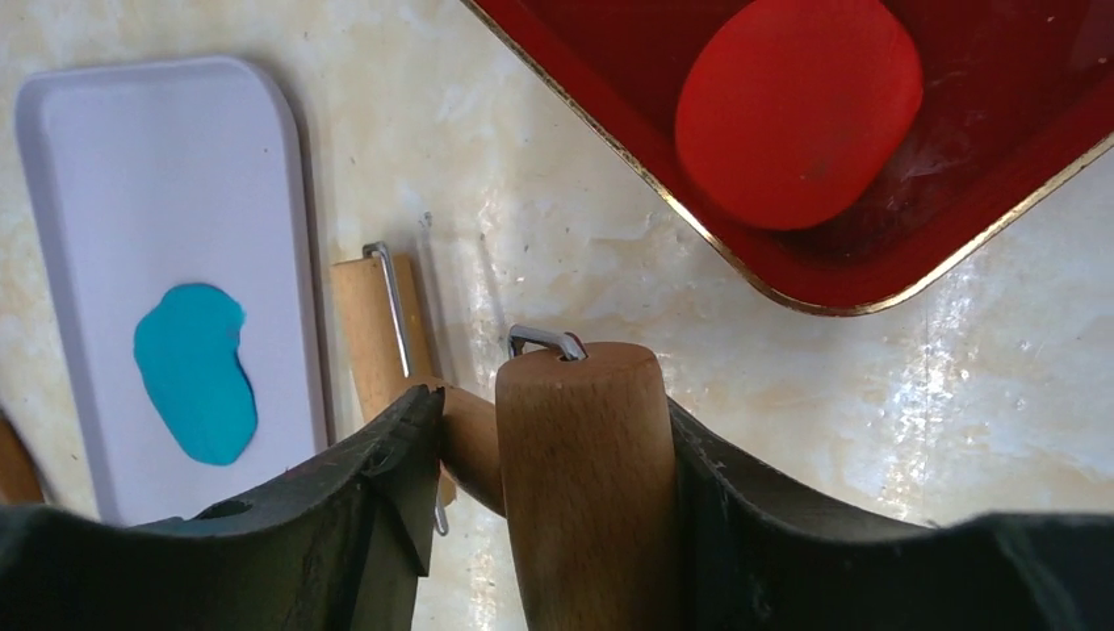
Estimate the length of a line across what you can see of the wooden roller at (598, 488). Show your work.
Real span ≈ 3.1 cm
Endpoints: (505, 496), (674, 483)
Apparent span = √((674 − 505)² + (496 − 483)²) = 169 px
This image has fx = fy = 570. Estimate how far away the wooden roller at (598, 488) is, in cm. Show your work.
Depth = focal length × real span / apparent span = 570 × 3.1 / 169 = 10.5 cm
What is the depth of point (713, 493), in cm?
8.3
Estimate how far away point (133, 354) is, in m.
0.342
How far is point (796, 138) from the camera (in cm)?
15.3
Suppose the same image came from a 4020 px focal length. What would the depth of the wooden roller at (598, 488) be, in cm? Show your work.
Depth = focal length × real span / apparent span = 4020 × 3.1 / 169 = 73.7 cm
